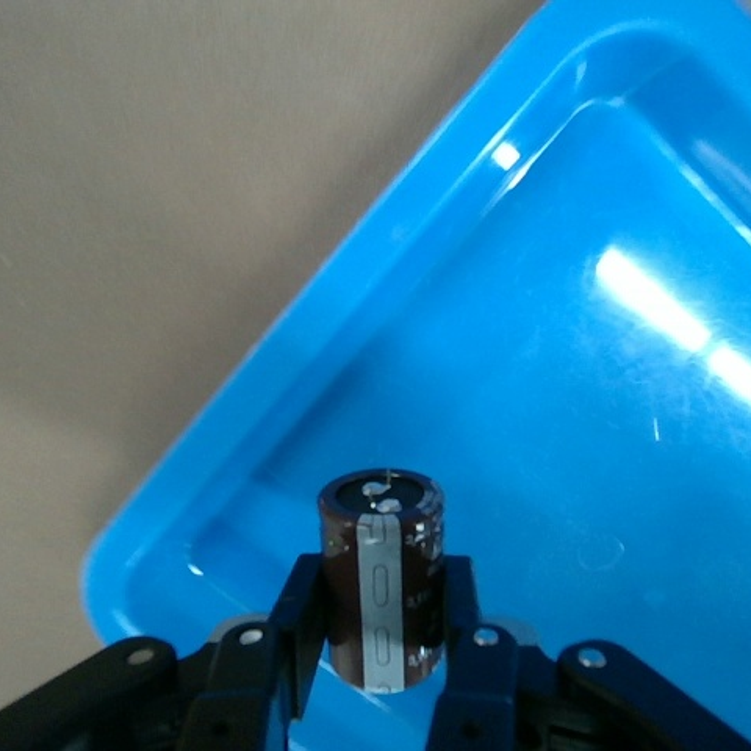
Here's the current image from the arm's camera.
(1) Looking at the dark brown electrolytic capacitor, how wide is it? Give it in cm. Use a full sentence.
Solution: The breadth of the dark brown electrolytic capacitor is about 2.8 cm.
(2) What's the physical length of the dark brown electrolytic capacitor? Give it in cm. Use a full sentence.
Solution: Measured end to end, the dark brown electrolytic capacitor is approximately 5.4 cm.
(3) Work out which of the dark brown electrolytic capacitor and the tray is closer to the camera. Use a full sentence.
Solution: In the depth comparison of the dark brown electrolytic capacitor and the tray, the closer one is the dark brown electrolytic capacitor.
